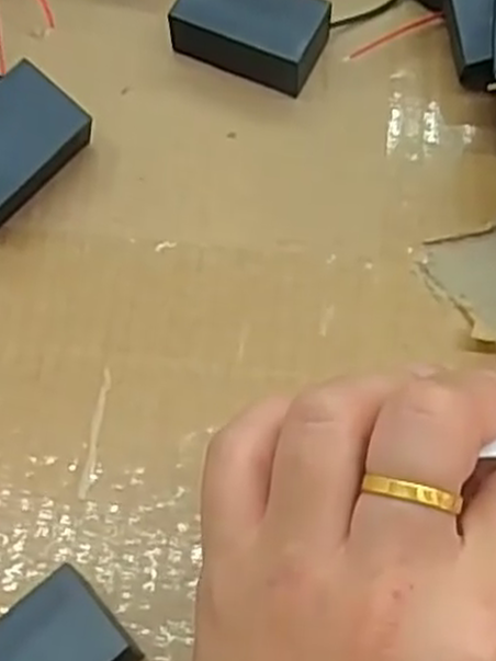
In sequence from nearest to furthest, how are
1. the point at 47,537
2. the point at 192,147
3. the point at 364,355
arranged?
1. the point at 47,537
2. the point at 364,355
3. the point at 192,147

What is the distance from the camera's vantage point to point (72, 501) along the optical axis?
0.771 feet

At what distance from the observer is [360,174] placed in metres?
0.282

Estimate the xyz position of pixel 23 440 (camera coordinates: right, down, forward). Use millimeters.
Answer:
(-65, 32, 242)

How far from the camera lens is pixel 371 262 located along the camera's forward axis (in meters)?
0.267

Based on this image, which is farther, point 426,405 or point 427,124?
point 427,124

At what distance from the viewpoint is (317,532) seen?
0.160 meters

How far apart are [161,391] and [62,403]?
0.029 meters

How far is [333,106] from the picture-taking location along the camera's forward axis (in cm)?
29.3

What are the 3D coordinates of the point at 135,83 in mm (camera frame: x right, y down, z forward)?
(-38, -84, 297)

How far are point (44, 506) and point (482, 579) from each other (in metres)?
0.128

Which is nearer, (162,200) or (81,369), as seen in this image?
(81,369)

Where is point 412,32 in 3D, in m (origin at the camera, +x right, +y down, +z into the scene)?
(0.058, -0.105, 0.306)

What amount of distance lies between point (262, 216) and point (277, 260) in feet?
0.055

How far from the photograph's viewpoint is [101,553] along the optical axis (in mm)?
229

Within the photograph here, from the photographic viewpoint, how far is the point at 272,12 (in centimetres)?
28.8

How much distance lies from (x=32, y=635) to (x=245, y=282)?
12.1 centimetres

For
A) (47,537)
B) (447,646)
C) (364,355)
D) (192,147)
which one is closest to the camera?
(447,646)

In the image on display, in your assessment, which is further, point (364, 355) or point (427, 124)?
point (427, 124)

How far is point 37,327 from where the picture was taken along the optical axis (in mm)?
258

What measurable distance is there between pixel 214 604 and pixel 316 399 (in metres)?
0.048

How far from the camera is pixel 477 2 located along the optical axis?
0.918 ft
